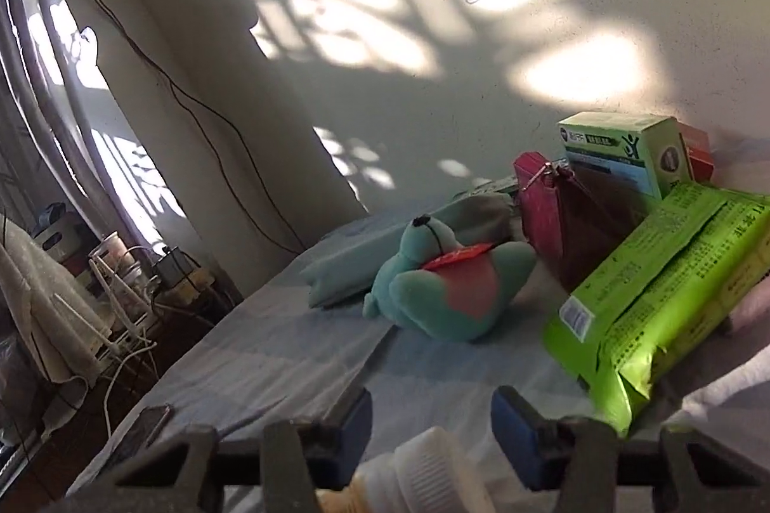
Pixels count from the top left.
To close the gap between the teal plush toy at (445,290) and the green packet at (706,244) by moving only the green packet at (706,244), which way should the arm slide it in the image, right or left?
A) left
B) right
A
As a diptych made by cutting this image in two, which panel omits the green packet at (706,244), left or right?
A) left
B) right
A
